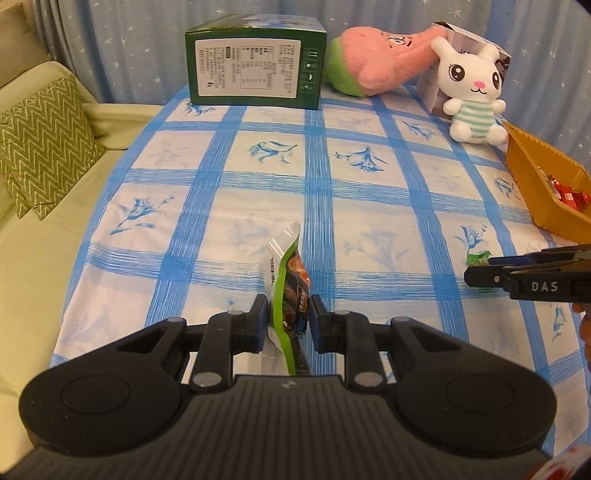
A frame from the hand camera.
Input: I want to know how far point (322, 370) is from the camera. I need it in inches.
Output: The camera is 6.8 inches from point (322, 370).
Input: quick q: the snack pouch near (286, 291) under 3 inches from the cam? Return a boolean.
Output: false
Input: Kindly provide the distance between the snack pouch near (286, 291) and point (322, 370). I need it in inches.
Output: ~2.8 inches
Input: Estimate depth: point (331, 326). I need it in inches.
Output: Maybe 4.0 inches.
